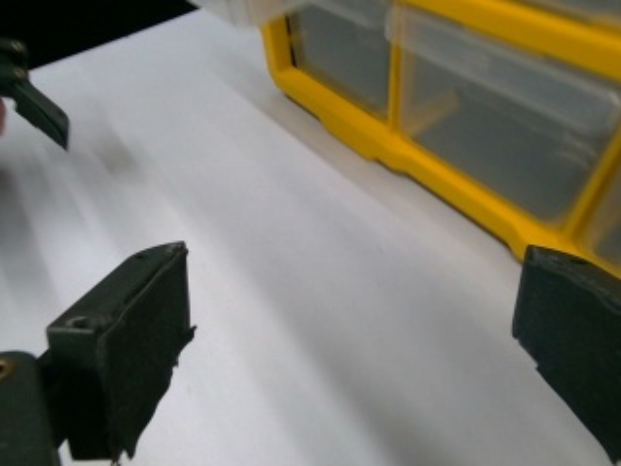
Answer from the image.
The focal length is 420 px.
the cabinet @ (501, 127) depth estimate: 0.208 m
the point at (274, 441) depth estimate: 0.183 m
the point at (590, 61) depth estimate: 0.156 m
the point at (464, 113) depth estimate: 0.222 m
